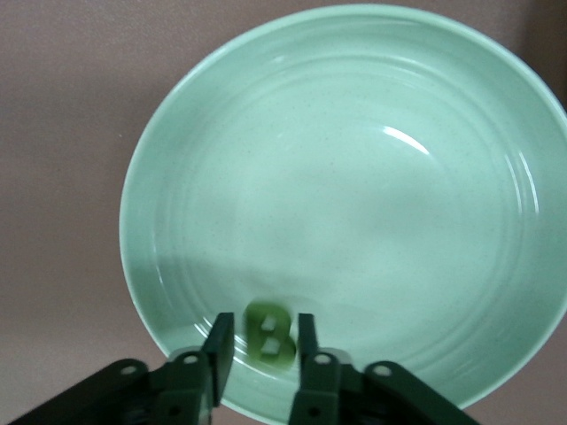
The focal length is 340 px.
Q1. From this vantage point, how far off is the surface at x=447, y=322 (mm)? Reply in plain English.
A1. 176 millimeters.

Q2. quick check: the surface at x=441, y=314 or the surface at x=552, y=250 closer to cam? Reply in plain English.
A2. I'd say the surface at x=552, y=250.

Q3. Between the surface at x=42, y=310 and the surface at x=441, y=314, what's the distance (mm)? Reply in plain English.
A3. Roughly 222 millimeters in a straight line.

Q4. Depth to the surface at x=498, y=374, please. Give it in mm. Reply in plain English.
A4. The surface at x=498, y=374 sits about 164 millimeters away.

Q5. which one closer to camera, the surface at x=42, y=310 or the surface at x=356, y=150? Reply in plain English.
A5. The surface at x=356, y=150, I think.

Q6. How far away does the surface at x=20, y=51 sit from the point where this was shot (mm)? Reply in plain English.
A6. Close to 154 millimeters.

